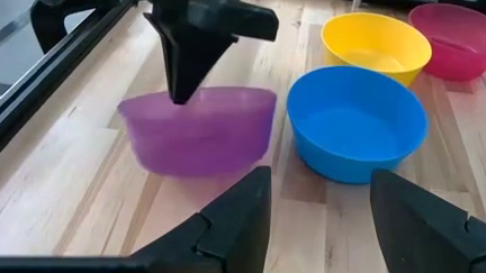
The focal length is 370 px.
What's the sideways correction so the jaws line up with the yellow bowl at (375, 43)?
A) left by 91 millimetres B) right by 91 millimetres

B

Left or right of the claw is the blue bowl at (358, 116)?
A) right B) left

A

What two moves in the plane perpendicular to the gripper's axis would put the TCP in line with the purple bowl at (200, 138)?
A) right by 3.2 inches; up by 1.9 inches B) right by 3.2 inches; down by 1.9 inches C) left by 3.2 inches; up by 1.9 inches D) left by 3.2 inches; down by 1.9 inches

D

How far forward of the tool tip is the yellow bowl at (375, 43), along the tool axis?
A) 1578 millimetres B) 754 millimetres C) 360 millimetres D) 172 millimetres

C

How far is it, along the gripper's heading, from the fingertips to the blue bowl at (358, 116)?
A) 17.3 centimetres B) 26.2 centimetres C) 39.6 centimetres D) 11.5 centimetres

B

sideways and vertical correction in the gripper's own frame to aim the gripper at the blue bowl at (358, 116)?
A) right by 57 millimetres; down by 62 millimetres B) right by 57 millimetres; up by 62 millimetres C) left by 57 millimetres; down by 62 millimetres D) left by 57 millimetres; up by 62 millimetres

A

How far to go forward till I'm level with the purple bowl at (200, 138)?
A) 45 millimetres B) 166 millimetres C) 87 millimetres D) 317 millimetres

B

